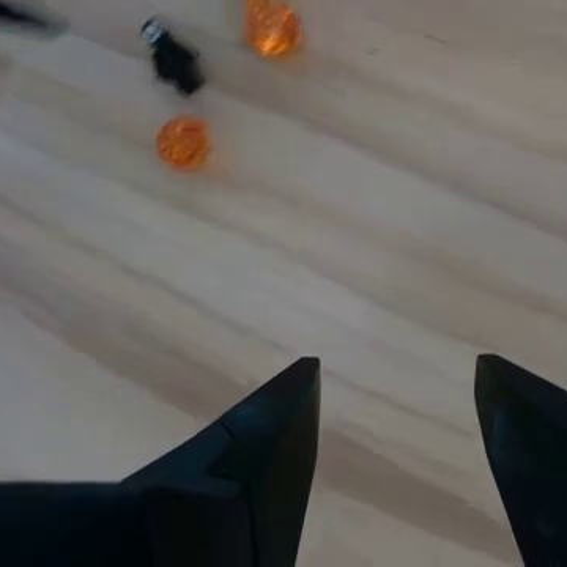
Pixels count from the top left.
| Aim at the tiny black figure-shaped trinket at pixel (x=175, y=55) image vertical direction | Up |
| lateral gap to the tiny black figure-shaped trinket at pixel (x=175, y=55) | Left: 3.6 in |
